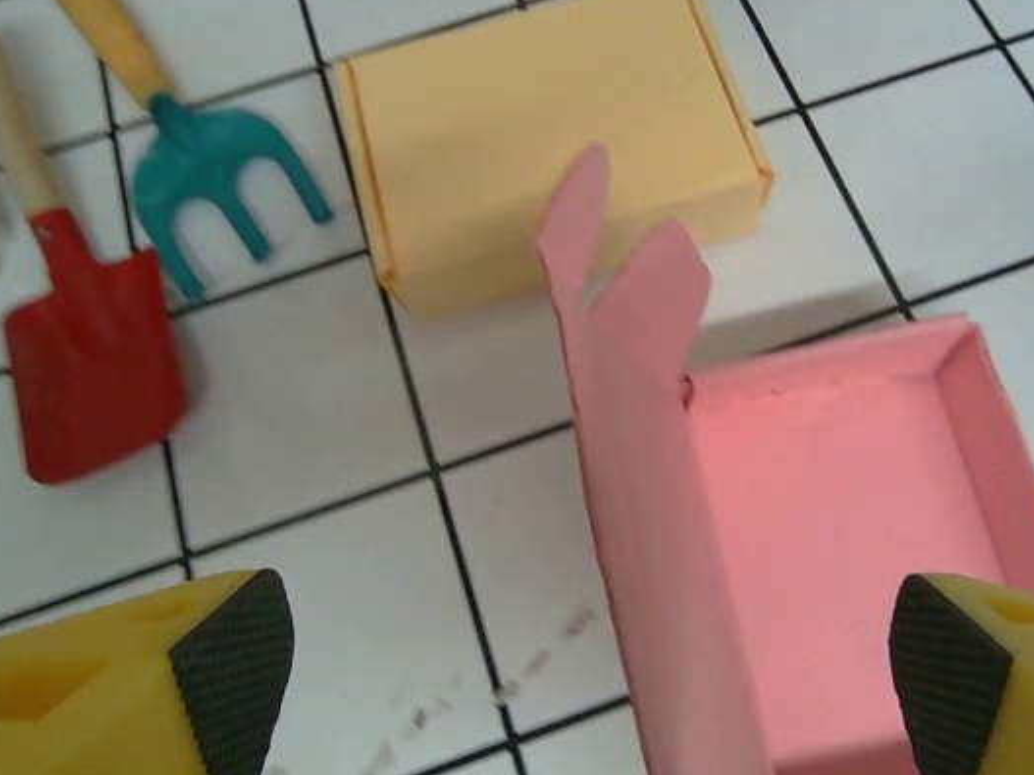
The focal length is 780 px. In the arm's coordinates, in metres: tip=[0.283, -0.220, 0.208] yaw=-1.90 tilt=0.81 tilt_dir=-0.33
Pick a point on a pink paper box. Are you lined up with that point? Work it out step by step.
Pink paper box: pixel (768, 493)
Spot straight below the gripper: (589, 608)
Offset right in the image ≈ 0.067 m
Offset up in the image ≈ 0.041 m
Image right, in the arm's axes = (cos(yaw), sin(yaw)) = (cos(-1.90), sin(-1.90)) = (-0.323, -0.946)
Image up, in the arm's axes = (-sin(yaw), cos(yaw)) = (0.946, -0.323)
Move = offset right * image right + offset up * image up = 0.067 * (-0.323, -0.946) + 0.041 * (0.946, -0.323) = (0.017, -0.077) m
Goal = tip + move = (0.283, -0.220) + (0.017, -0.077) = (0.300, -0.297) m
Length of the move = sqrt(0.017^2 + (-0.077)^2) = 0.079 m
Lined up (within 0.02 m)? 0.079 >= 0.02, so no
